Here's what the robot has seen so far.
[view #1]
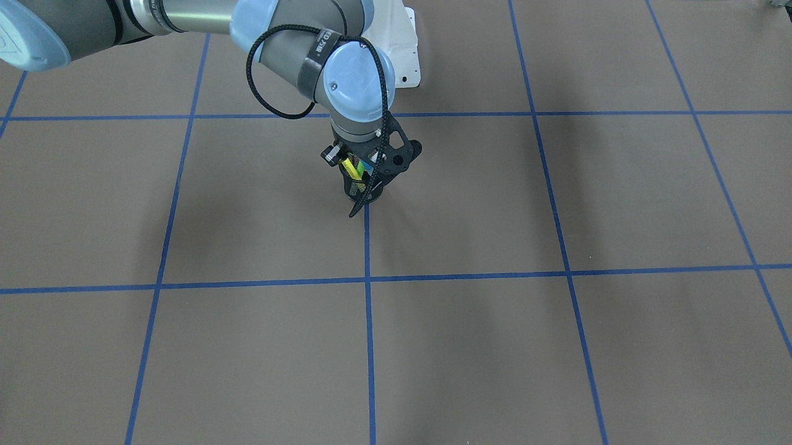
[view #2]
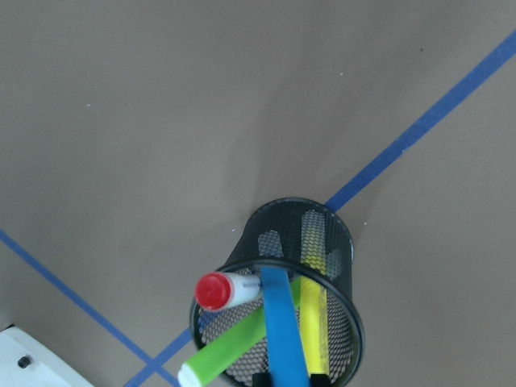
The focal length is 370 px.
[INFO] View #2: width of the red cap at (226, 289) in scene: 0.6 inches
